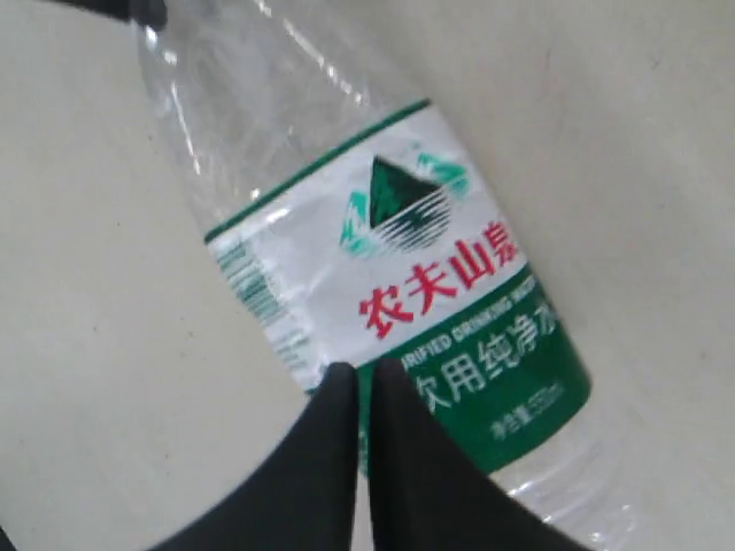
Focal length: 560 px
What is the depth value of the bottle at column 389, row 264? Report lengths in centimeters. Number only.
13.6
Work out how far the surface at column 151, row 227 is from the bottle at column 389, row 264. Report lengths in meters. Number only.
0.122
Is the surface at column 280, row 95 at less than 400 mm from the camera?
Yes.
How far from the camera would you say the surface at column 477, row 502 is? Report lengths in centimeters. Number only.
6.9
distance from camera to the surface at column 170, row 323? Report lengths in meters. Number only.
0.225
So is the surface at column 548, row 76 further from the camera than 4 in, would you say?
Yes.
